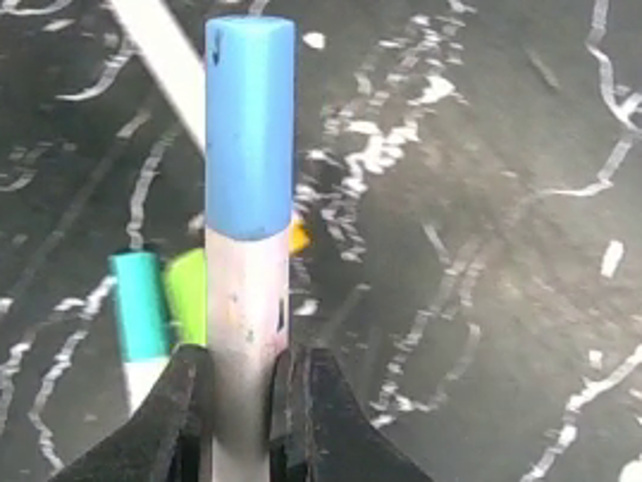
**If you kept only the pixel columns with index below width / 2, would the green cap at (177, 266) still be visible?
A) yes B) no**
A) yes

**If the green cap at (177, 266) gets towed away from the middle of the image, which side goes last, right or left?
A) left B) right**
B) right

